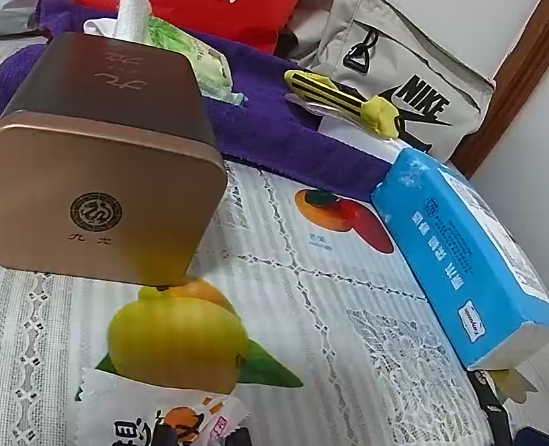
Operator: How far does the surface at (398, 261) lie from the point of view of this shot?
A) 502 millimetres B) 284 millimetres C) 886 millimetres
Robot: B
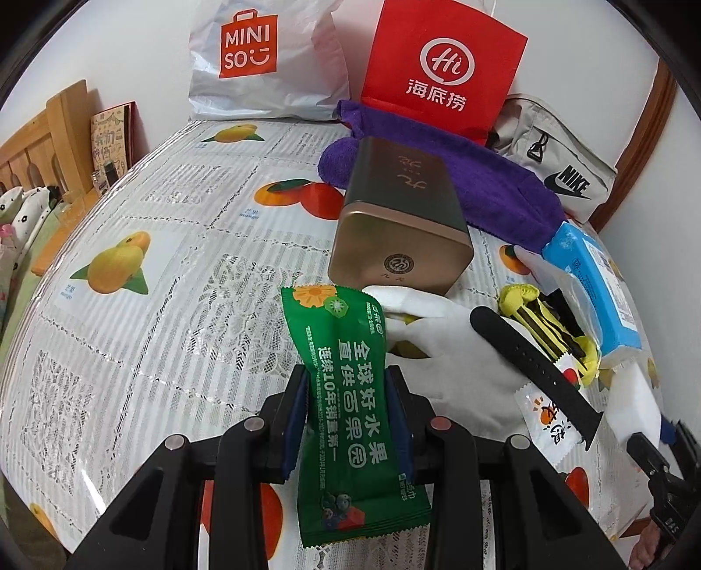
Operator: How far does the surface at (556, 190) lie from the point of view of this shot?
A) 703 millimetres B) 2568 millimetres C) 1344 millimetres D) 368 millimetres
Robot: D
